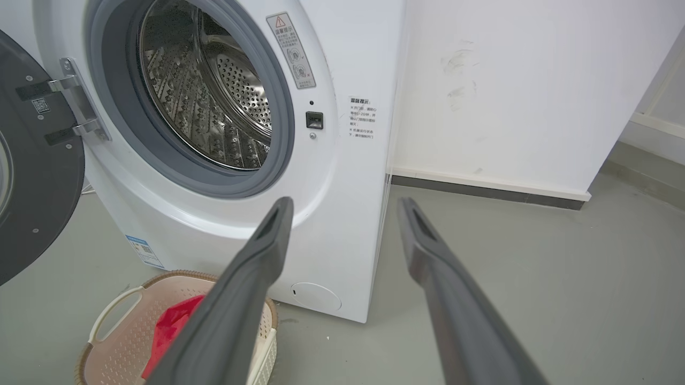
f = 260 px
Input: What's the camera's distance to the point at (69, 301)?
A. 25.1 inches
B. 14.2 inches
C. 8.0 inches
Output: A
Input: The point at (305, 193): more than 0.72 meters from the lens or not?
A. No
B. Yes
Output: A
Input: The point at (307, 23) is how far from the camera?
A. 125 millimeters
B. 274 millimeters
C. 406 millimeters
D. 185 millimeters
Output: B
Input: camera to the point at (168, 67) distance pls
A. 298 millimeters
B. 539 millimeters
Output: B
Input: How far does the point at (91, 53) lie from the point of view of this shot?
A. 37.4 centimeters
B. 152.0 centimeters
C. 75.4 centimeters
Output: A
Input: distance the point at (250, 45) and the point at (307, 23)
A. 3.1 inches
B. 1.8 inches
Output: A
